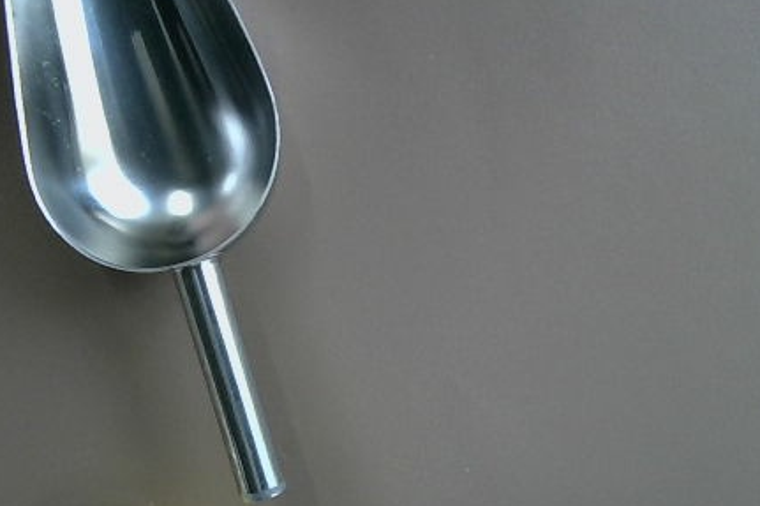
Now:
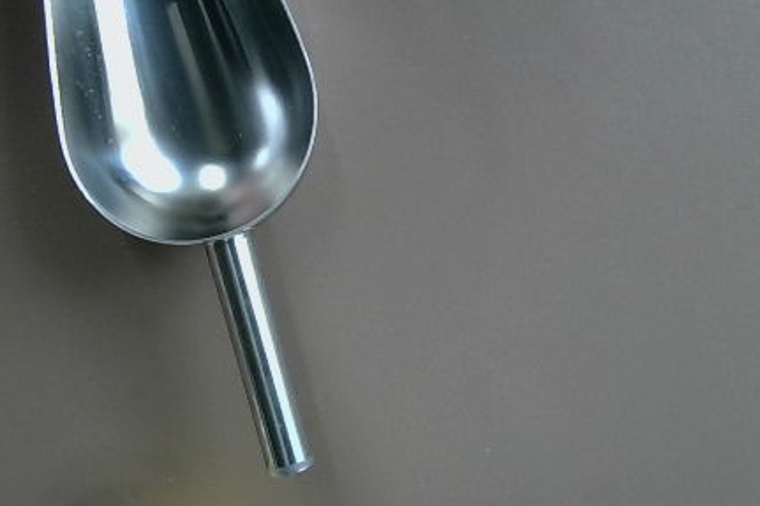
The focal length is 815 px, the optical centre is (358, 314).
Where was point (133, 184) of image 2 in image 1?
[100, 211]
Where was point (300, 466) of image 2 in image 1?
[273, 491]
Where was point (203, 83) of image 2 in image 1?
[169, 110]
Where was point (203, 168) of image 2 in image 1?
[171, 194]
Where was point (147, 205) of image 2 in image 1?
[115, 232]
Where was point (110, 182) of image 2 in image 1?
[77, 210]
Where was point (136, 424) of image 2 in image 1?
[115, 449]
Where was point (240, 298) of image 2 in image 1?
[208, 325]
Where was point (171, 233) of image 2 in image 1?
[139, 260]
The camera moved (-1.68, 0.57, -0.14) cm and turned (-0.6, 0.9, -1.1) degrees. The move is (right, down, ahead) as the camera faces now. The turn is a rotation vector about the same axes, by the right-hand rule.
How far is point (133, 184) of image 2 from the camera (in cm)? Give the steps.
In image 1: (100, 211)
Lens distortion: small
Without the rotation = (100, 211) rotated by (0.6, -0.9, 1.1) degrees = (88, 197)
Shift in x = 88 - 133 = -45 px
Pixels from centre = 88 - 358 = -270 px
Depth = (focal length × move right - pixels from centre × move ahead) / shift = (815 × (-1.68) - (-270) × (-0.14)) / (-45) = (-1369.2 - 37.8) / (-45) = -1407 / (-45) = 31.3 cm
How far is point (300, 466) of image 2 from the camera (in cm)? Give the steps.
In image 1: (273, 491)
Lens distortion: small
Without the rotation = (273, 491) rotated by (0.6, -0.9, 1.1) degrees = (257, 481)
Shift in x = 257 - 300 = -43 px
Pixels from centre = 257 - 358 = -101 px
Depth = (focal length × move right - pixels from centre × move ahead) / shift = (815 × (-1.68) - (-101) × (-0.14)) / (-43) = (-1369.2 - 14.14) / (-43) = -1383.34 / (-43) = 32.2 cm
